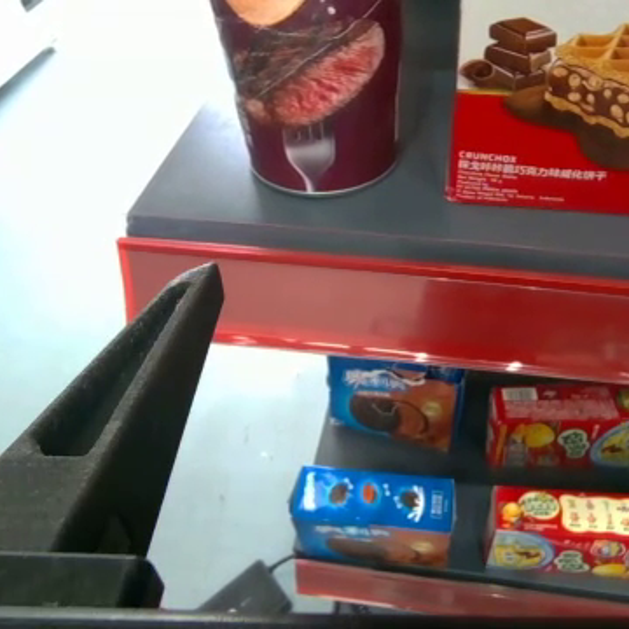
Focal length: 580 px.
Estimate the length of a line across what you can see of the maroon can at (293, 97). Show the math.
Real span ≈ 6.0 cm
Edges: (238, 97), (397, 97)
Span in pixels = 397 - 238 = 159 px
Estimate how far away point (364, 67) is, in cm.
20.1
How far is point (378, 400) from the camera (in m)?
0.57
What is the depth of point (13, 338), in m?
1.28
